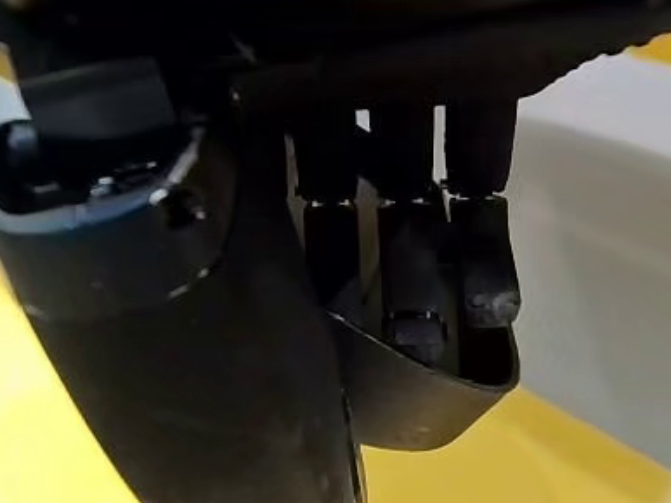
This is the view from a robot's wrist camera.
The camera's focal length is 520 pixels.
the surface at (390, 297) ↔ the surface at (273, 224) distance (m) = 0.045
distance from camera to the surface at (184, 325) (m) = 0.059
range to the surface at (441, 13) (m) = 0.051
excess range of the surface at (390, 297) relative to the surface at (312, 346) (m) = 0.032
